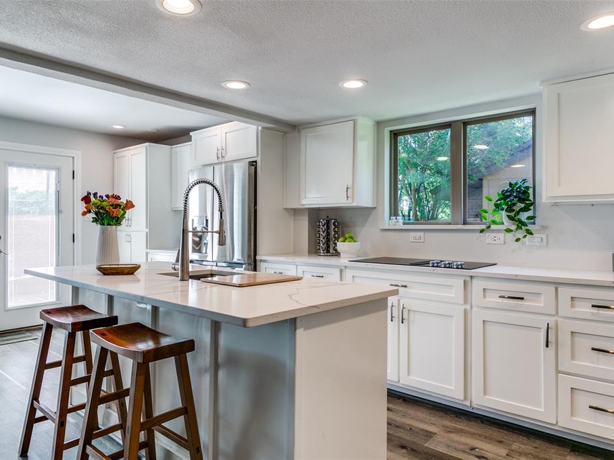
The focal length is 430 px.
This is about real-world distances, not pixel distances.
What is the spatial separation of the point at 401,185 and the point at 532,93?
4.07 feet

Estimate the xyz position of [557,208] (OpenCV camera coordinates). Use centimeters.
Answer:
(173, -15, 299)

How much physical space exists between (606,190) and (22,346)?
4859mm

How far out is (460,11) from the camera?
1.87 m

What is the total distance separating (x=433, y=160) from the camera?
3647 mm

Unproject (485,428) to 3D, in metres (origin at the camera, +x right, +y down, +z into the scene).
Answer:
(1.07, 1.19, 2.57)

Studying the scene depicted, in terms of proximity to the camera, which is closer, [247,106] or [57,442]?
[57,442]

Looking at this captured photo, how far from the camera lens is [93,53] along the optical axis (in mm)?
2309

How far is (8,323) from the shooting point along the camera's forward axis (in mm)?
4491

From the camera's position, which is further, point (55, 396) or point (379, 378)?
point (55, 396)

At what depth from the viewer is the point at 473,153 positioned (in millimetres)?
3459

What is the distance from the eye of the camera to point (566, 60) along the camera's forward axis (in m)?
2.40

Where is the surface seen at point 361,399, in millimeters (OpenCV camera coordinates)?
(224, 707, 1780)

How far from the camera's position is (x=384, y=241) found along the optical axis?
383 cm

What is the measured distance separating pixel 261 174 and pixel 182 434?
2.41m

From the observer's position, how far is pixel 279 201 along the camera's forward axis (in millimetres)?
4069

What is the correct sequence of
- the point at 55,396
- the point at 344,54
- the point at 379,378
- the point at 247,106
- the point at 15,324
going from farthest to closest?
the point at 15,324
the point at 247,106
the point at 55,396
the point at 344,54
the point at 379,378

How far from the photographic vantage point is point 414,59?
2.40 meters

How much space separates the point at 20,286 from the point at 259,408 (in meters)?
4.22

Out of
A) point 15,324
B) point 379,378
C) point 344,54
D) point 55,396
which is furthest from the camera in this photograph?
point 15,324

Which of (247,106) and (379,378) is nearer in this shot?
(379,378)

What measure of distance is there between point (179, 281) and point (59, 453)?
3.06 feet

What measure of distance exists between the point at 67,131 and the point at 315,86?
3.54m
